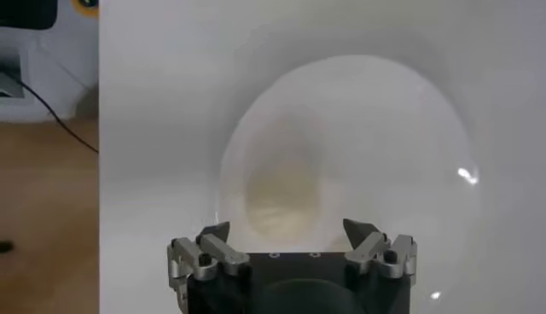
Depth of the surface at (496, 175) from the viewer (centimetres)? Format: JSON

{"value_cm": 36.5}

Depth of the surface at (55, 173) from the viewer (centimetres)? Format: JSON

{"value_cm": 91.0}

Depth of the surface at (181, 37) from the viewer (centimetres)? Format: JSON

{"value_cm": 28.6}

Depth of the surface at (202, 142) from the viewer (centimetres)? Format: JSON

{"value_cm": 29.3}

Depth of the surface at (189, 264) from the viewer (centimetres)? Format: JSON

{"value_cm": 15.2}

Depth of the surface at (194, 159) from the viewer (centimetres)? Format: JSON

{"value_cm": 29.2}

